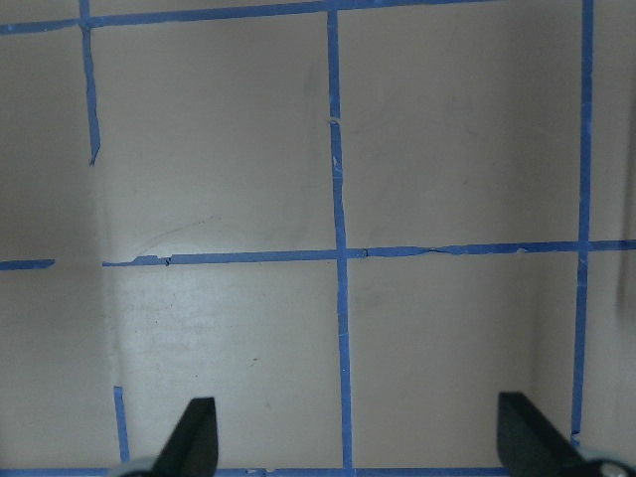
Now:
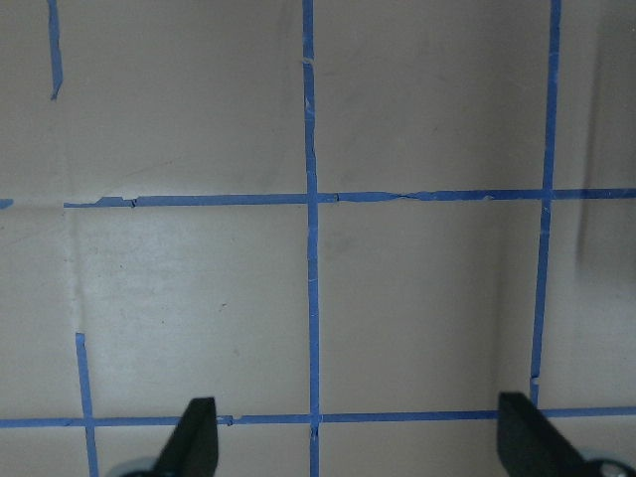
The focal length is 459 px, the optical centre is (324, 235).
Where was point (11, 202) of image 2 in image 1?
[53, 262]
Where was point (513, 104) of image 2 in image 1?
[545, 156]
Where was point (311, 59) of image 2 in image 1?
[338, 118]
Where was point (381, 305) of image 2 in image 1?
[413, 360]
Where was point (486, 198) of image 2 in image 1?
[519, 251]
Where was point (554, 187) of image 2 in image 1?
[590, 238]
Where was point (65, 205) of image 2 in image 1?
[103, 264]
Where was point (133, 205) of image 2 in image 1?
[167, 263]
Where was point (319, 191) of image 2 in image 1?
[348, 246]
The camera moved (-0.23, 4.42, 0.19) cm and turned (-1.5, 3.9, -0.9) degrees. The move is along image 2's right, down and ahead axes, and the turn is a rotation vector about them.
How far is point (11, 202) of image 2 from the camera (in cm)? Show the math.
Match in image 1: (53, 262)
Lens distortion: small
Without the rotation = (53, 262) rotated by (1.5, -3.9, 0.9) degrees = (9, 246)
Parallax in y = 246 − 202 = 44 px
Pixels from centre = 246 − 235 = 11 px
Depth = (focal length × move down − pixels from centre × move ahead) / parallax = (459 × 4.42 − 11 × 0.19) / 44 = (2028.78 − 2.09) / 44 = 2026.69 / 44 = 46.1 cm
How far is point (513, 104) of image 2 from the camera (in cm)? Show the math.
Match in image 1: (545, 156)
Lens distortion: small
Without the rotation = (545, 156) rotated by (1.5, -3.9, 0.9) degrees = (510, 149)
Parallax in y = 149 − 104 = 45 px
Pixels from centre = 149 − 235 = -86 px
Depth = (focal length × move down − pixels from centre × move ahead) / parallax = (459 × 4.42 − (-86) × 0.19) / 45 = (2028.78 − (-16.34)) / 45 = 2045.12 / 45 = 45.4 cm
